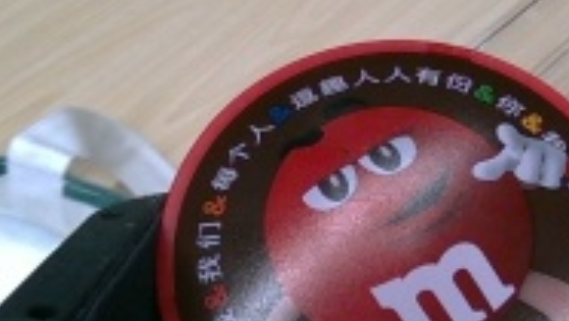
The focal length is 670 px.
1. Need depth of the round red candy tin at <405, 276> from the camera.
8.5 cm.
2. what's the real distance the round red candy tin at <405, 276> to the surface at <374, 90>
Around 3.0 cm.
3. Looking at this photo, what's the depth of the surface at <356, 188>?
About 9.2 cm.
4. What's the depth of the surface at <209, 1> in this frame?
Looks like 39.1 cm.
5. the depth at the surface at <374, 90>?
Looks like 10.0 cm.
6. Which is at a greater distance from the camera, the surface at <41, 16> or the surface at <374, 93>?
The surface at <41, 16>, it's more distant.
